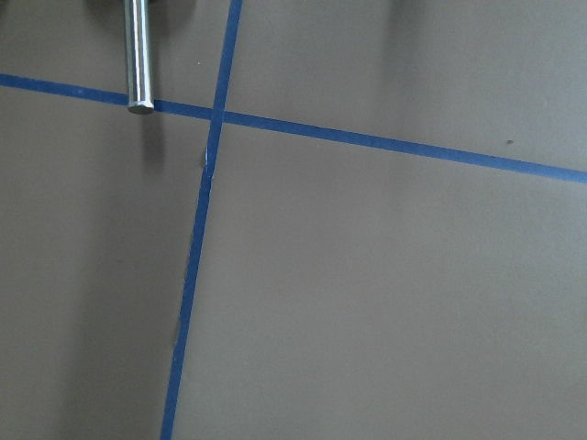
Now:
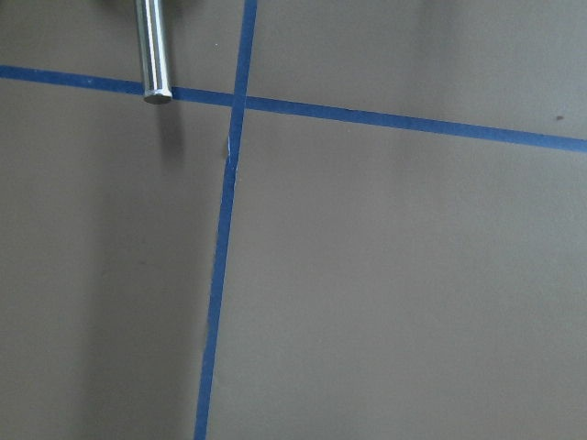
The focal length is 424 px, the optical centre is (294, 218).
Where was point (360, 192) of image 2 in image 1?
[327, 202]
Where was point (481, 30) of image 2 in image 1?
[440, 61]
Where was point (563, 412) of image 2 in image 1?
[511, 416]
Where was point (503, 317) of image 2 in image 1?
[456, 324]
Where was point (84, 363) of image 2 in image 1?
[59, 355]
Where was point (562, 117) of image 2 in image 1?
[512, 141]
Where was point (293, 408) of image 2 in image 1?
[257, 405]
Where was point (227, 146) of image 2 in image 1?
[204, 155]
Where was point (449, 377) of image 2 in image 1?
[405, 379]
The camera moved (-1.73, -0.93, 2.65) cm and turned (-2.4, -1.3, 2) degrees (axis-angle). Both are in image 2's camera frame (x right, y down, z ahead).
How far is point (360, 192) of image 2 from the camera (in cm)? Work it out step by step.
Match in image 1: (327, 202)
Lens distortion: small
Corrected for the turn = (327, 202) rotated by (2.4, 1.3, -2) degrees = (336, 183)
Shift in x = 336 - 360 = -24 px
Pixels from centre = 336 - 294 = 42 px
Depth = (focal length * move right - pixels from centre * move ahead) / shift = (424 * (-1.73) - 42 * 2.65) / (-24) = (-733.52 - 111.3) / (-24) = -844.82 / (-24) = 35.2 cm
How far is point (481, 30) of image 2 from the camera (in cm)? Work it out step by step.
Match in image 1: (440, 61)
Lens distortion: small
Corrected for the turn = (440, 61) rotated by (2.4, 1.3, -2) degrees = (447, 34)
Shift in x = 447 - 481 = -34 px
Pixels from centre = 447 - 294 = 153 px
Depth = (focal length * move right - pixels from centre * move ahead) / shift = (424 * (-1.73) - 153 * 2.65) / (-34) = (-733.52 - 405.45) / (-34) = -1138.97 / (-34) = 33.5 cm
